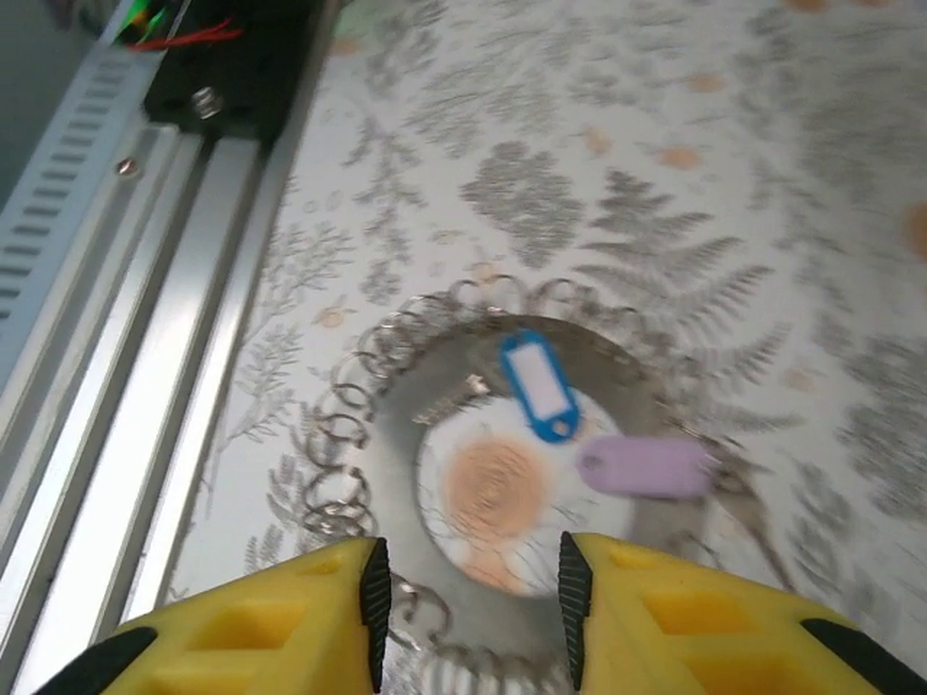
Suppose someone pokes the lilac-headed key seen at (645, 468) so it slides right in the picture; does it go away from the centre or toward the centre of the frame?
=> Away from the centre.
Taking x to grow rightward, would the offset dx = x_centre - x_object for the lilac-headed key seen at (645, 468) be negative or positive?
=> Negative.
